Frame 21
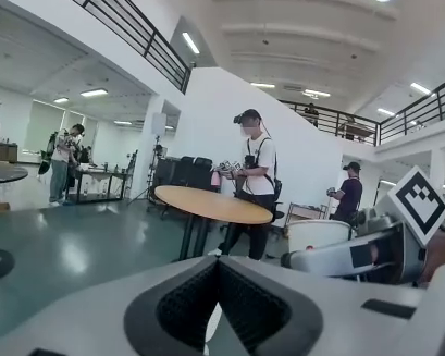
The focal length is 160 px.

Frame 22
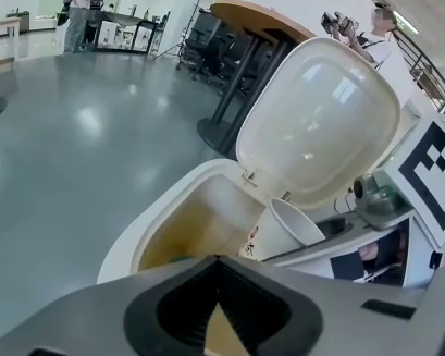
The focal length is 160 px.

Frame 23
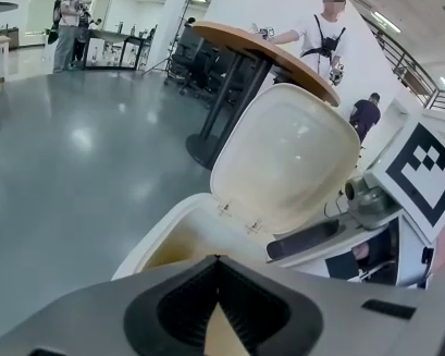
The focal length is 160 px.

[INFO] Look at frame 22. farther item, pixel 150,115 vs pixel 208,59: pixel 208,59
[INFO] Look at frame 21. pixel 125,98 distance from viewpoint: 3.99 m
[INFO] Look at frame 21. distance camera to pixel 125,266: 1.21 m
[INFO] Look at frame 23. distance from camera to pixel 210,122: 1.25 m
